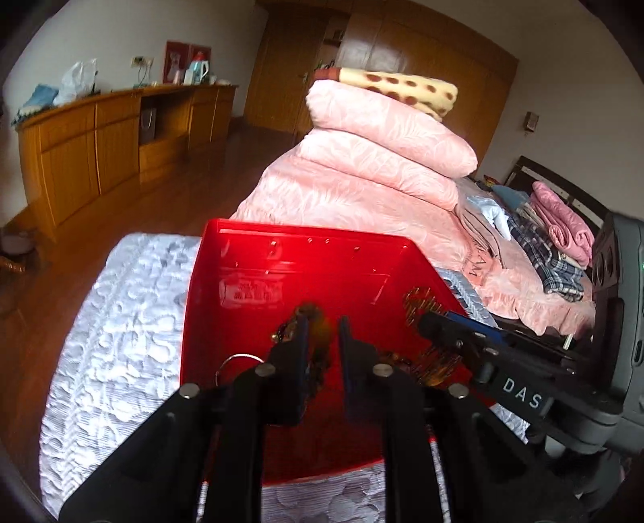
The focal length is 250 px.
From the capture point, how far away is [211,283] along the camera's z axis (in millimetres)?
219

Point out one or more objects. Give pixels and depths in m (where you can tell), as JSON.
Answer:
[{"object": "red box", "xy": [282, 274], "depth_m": 0.295}, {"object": "silver ring", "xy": [238, 361]}, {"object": "wooden sideboard", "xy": [100, 136]}, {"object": "wooden bead bracelet", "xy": [317, 346]}]

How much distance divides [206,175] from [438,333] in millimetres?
1935

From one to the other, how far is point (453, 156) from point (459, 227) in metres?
0.259

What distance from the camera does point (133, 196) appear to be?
120.5 centimetres

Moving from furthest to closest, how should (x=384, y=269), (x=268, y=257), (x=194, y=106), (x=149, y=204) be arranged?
(x=194, y=106) > (x=149, y=204) > (x=384, y=269) > (x=268, y=257)

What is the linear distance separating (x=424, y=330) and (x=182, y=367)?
0.496 feet

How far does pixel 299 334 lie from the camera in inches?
4.05

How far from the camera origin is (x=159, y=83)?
1344mm

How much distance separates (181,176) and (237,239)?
5.678ft

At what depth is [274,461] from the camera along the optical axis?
13.5cm

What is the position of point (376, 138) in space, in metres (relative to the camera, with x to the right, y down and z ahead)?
(0.179, -0.426, 0.748)

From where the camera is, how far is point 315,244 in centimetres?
28.4

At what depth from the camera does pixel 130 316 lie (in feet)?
0.608

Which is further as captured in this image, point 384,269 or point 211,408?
point 384,269

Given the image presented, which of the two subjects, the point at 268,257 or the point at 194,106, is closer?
the point at 268,257

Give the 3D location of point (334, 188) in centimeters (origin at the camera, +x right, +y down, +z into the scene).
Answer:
(3.1, -22.9, 72.5)

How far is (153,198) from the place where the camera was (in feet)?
4.152
